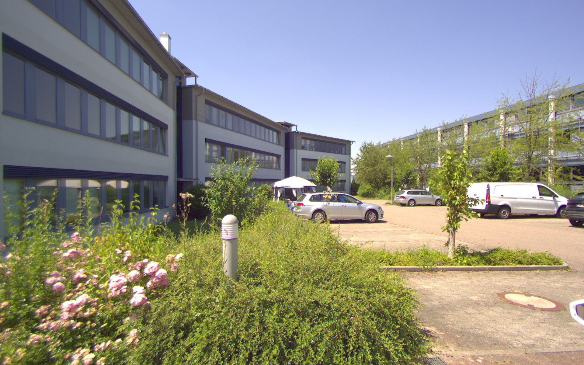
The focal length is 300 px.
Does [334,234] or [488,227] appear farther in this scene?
[488,227]

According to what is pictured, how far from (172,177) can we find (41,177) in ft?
39.1

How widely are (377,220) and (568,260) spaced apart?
8309 mm

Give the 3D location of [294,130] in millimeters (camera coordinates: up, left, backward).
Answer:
(7899, -74, -44912)

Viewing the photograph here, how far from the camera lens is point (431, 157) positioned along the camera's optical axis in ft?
123

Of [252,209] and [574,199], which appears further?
[574,199]

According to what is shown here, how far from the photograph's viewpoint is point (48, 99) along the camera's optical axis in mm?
9529

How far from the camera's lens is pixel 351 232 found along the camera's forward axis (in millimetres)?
10614

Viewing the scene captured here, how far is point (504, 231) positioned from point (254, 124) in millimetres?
28299

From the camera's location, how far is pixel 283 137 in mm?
42673

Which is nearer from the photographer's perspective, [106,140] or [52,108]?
[52,108]

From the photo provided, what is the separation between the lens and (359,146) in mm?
44851

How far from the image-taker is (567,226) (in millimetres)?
11611

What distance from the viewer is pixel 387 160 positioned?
39.2m

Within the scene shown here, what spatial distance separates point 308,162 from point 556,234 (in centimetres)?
3922

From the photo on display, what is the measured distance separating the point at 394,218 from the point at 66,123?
47.9 ft

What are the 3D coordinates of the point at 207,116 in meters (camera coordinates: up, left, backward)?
(5.77, 7.68, -26.41)

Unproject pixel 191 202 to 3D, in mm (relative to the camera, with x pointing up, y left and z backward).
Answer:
(-1130, 6658, -19410)

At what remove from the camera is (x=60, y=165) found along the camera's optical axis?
9648 mm

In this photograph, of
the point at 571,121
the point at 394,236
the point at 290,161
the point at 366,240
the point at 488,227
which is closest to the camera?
the point at 366,240

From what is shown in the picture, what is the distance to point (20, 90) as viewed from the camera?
8.35m

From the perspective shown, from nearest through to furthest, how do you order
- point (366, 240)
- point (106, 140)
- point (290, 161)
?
point (366, 240) → point (106, 140) → point (290, 161)

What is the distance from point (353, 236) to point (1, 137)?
9995mm
